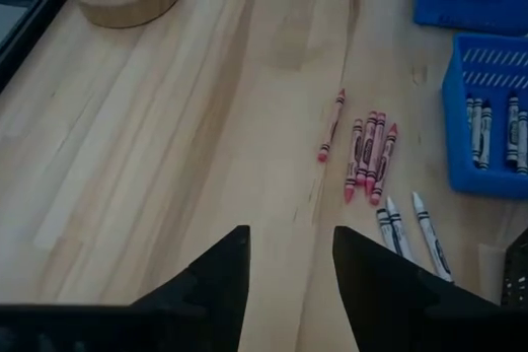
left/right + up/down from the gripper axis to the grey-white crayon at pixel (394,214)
The gripper should go 10.6 cm right and 6.9 cm down.
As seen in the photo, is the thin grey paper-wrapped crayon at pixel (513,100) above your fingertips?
Yes.
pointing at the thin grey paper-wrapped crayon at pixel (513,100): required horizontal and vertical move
Adjust 24.4 cm right and 2.3 cm up.
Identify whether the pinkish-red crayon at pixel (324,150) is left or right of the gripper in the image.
Pretty sure it's right.
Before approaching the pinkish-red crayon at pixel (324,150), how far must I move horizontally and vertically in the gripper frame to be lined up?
Shift 4.8 cm right and 2.3 cm down.
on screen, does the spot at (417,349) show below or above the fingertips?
In the image, the spot at (417,349) is below the fingertips.
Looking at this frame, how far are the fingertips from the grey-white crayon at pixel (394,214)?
Distance is 21.3 cm.
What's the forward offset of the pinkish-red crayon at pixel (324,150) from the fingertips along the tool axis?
Around 22.0 cm forward.
